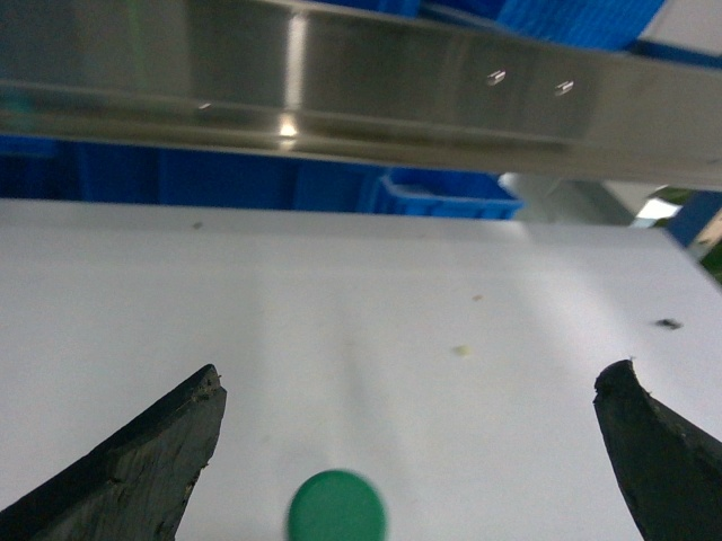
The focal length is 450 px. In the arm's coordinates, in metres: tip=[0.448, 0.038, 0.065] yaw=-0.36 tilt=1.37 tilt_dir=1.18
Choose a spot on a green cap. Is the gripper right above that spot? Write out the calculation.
Green cap: pixel (336, 511)
Spot straight below the gripper: (357, 523)
Error right in the image ≈ -0.008 m
Error up in the image ≈ 0.004 m
Image right, in the arm's axes = (cos(yaw), sin(yaw)) = (cos(-0.36), sin(-0.36)) = (0.936, -0.352)
Image up, in the arm's axes = (-sin(yaw), cos(yaw)) = (0.352, 0.936)
Move = error right × image right + error up × image up = -0.008 × (0.936, -0.352) + 0.004 × (0.352, 0.936) = (-0.006, 0.007) m
New position = tip + move = (0.448, 0.038) + (-0.006, 0.007) = (0.442, 0.045) m
Distance to move = √((-0.006)² + 0.007²) = 0.009 m
Lined up (within 0.02 m)? 0.009 < 0.02, so yes
